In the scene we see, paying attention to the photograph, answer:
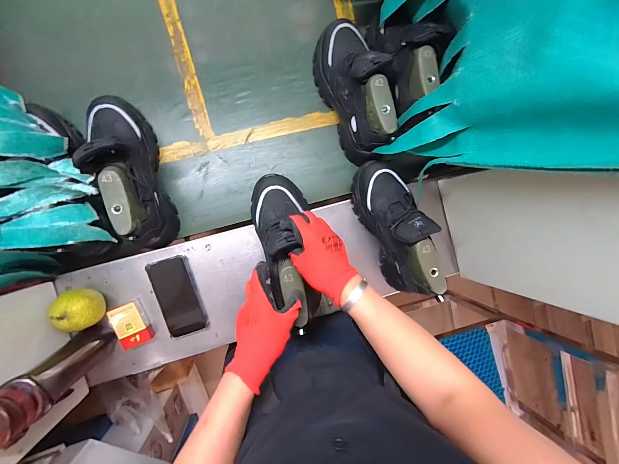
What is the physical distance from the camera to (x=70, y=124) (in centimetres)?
59.7

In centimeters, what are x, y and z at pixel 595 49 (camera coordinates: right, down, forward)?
(30.6, -19.5, 30.8)

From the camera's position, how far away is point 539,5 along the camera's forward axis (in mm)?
359

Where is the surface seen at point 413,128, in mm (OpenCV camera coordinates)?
(193, -192, 535)

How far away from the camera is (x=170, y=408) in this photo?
37.34 inches

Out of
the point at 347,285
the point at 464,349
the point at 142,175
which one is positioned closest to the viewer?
the point at 347,285

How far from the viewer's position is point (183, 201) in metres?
0.652

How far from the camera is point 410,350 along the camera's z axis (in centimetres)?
36.5

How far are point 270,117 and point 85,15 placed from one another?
42.8 centimetres

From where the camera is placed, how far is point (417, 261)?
0.531m

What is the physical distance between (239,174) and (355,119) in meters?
0.285

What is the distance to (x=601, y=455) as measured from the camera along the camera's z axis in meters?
0.807

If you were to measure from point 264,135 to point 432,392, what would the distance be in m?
0.573

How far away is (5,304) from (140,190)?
26.8 centimetres

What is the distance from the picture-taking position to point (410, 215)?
1.755ft

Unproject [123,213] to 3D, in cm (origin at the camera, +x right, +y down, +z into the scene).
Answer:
(-31.6, -3.1, 49.1)

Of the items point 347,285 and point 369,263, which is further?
point 369,263

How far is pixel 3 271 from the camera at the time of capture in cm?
46.3

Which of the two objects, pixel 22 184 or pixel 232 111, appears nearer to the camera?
pixel 22 184

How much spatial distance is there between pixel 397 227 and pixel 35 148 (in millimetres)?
644

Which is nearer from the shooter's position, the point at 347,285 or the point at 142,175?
the point at 347,285

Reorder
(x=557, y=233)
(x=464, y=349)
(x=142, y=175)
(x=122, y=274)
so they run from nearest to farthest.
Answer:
(x=557, y=233) < (x=142, y=175) < (x=122, y=274) < (x=464, y=349)

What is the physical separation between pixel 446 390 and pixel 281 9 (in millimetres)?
795
